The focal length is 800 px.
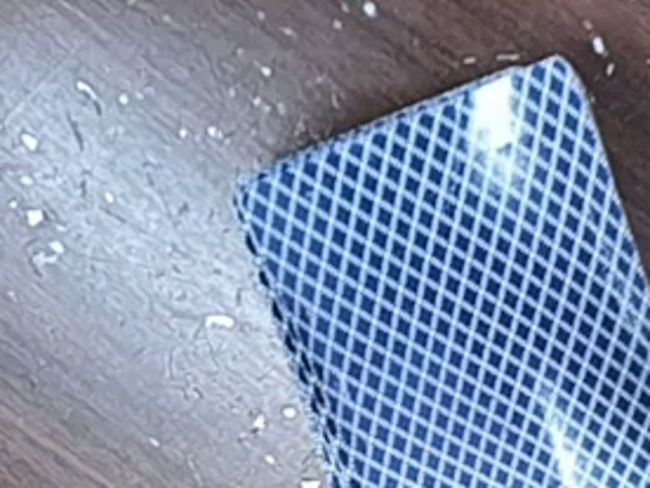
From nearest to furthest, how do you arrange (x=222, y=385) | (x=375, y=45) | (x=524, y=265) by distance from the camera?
1. (x=524, y=265)
2. (x=375, y=45)
3. (x=222, y=385)

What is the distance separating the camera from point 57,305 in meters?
0.175

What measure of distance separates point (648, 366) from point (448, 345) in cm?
3.4

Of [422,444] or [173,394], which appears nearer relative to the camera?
[422,444]

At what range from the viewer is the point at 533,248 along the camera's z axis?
12.8cm

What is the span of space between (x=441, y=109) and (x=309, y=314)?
0.040m

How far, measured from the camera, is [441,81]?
15.1 centimetres

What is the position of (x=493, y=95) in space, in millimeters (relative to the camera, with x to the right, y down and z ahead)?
(27, -23, 124)

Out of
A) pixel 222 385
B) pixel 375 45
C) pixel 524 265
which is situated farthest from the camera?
pixel 222 385

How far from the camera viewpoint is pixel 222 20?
0.153m

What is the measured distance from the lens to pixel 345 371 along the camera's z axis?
5.29 inches

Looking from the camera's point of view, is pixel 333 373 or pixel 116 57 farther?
pixel 116 57

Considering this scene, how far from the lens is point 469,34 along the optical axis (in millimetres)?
148

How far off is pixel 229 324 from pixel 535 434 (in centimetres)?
6.9

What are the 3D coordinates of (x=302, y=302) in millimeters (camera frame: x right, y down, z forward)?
(-4, 10, 133)

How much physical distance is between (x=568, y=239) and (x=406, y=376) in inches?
1.38

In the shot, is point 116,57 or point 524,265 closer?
point 524,265

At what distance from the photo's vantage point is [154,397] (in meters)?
0.177

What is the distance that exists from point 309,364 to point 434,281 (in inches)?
0.98

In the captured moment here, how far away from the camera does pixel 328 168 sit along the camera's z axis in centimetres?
13.1

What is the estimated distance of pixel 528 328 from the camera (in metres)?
0.131

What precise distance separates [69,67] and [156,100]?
21 millimetres

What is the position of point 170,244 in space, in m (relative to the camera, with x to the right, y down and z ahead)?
(-0.032, 0.000, 0.167)
